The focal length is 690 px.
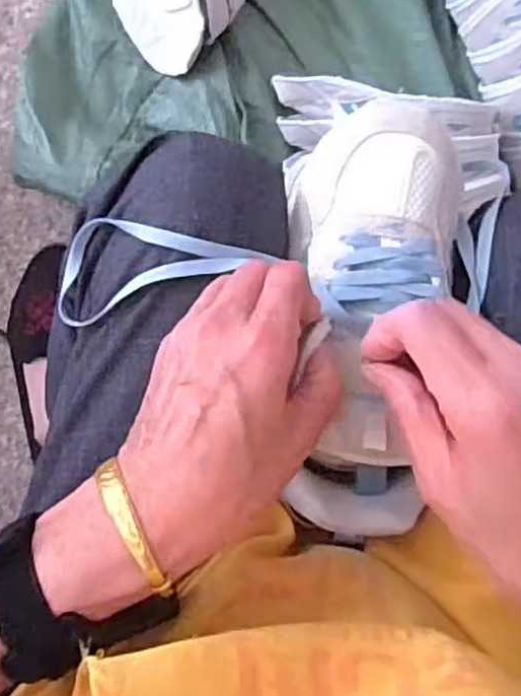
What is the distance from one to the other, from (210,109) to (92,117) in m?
0.134

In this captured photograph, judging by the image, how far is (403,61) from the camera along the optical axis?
74.8 cm

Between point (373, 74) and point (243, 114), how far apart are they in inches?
6.16

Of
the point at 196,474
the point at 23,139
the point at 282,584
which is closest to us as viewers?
the point at 196,474

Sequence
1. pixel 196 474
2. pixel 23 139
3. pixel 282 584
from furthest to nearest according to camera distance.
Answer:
pixel 23 139 > pixel 282 584 > pixel 196 474

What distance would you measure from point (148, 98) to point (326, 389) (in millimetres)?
527

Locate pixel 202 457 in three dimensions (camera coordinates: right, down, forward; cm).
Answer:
(-2.4, 4.2, 28.4)

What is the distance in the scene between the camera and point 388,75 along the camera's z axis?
29.75 inches

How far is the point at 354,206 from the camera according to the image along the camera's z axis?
377 mm

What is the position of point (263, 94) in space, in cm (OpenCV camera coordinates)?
(0.3, -28.4, 74.3)

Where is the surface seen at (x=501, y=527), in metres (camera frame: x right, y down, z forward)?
(0.086, 0.063, 0.275)

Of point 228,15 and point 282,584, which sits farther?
point 228,15

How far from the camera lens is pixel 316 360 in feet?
1.122

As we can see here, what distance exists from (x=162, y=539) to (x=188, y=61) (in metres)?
0.590

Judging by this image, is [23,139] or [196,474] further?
[23,139]

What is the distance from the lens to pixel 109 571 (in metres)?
0.274

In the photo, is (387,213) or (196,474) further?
(387,213)

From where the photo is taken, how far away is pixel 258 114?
746 mm

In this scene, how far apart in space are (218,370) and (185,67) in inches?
21.31

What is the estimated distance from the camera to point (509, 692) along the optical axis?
24.6 centimetres

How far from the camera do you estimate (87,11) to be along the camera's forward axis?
72.3 centimetres

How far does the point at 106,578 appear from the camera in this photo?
274mm

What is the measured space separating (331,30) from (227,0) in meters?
0.137
